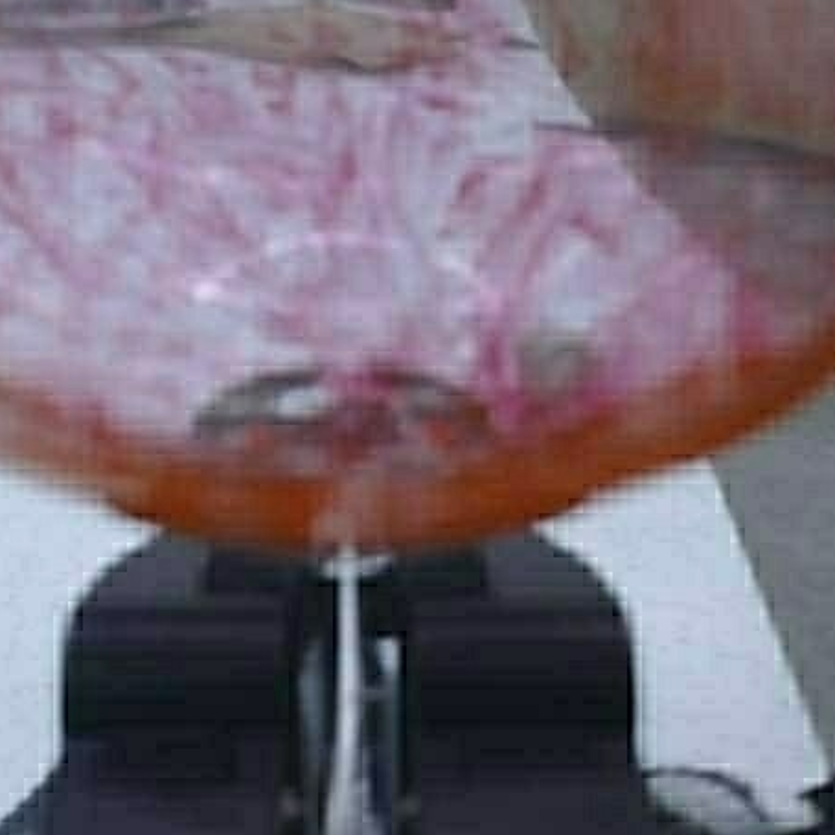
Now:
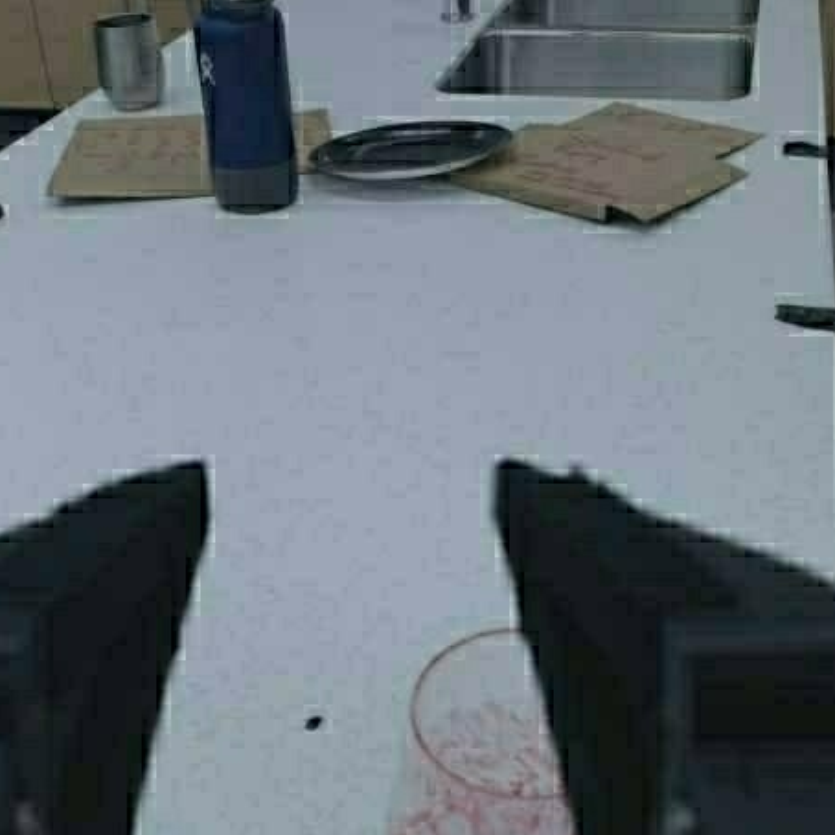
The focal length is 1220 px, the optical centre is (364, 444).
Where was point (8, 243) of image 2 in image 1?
out of view
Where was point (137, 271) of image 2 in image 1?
out of view
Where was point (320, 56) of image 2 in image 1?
out of view
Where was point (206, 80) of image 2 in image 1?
out of view
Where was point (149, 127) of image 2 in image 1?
out of view
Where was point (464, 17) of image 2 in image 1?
out of view
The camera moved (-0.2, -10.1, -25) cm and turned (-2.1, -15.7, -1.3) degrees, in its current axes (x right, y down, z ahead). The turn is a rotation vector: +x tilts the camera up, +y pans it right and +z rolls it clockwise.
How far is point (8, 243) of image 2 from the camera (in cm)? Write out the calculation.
Match in image 1: out of view, so can't triangulate
Depth by eye ≈ 116.9 cm
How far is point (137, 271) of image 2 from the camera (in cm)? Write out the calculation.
Match in image 1: out of view, so can't triangulate
Depth by eye ≈ 109.4 cm
